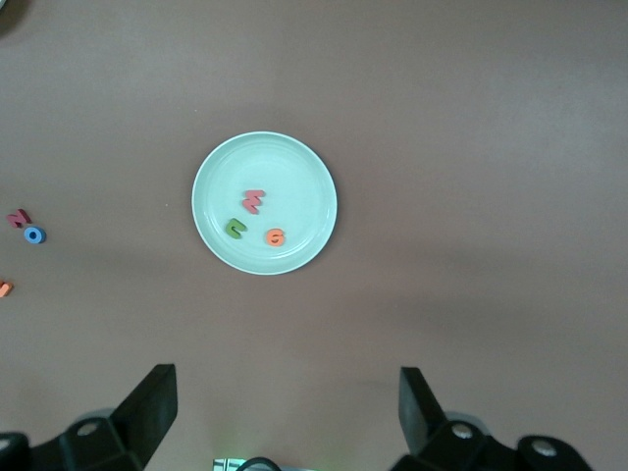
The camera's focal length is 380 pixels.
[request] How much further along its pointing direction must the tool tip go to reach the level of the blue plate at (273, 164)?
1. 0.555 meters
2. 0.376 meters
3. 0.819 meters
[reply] 2
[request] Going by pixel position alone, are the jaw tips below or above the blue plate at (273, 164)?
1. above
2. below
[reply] 2
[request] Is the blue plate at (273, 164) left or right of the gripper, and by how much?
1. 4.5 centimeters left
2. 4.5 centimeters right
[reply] 1
